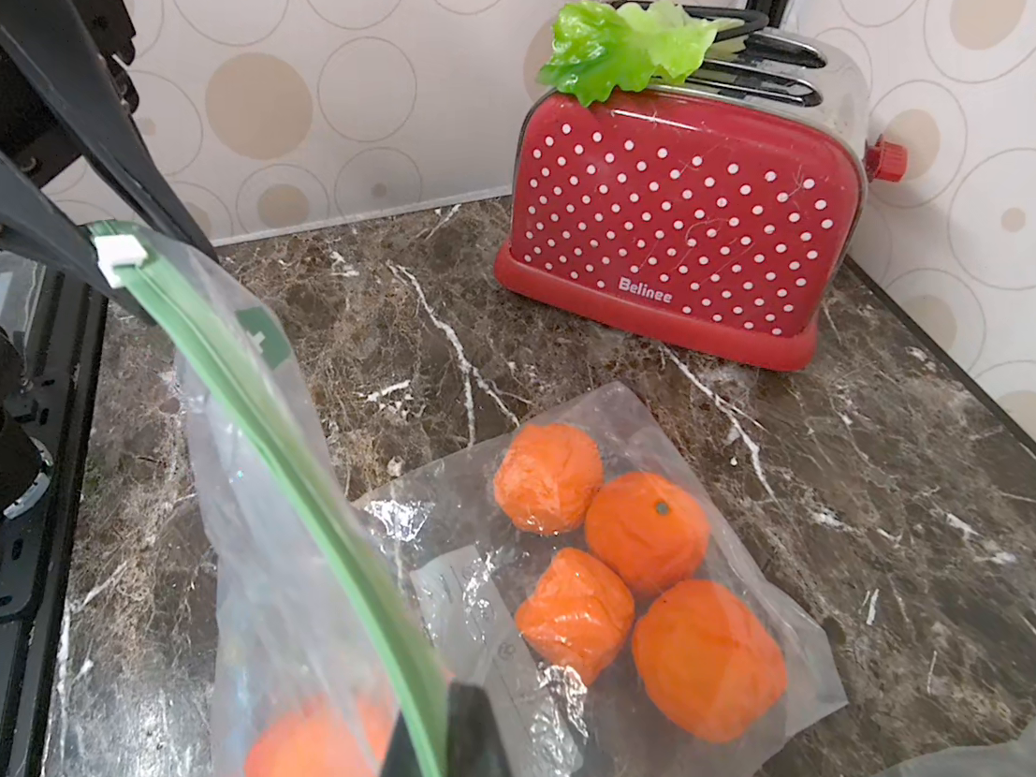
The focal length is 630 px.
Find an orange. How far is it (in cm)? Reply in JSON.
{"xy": [705, 648], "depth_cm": 32.7}
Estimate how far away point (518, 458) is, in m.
0.416
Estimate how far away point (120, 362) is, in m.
0.554
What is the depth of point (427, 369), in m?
0.540
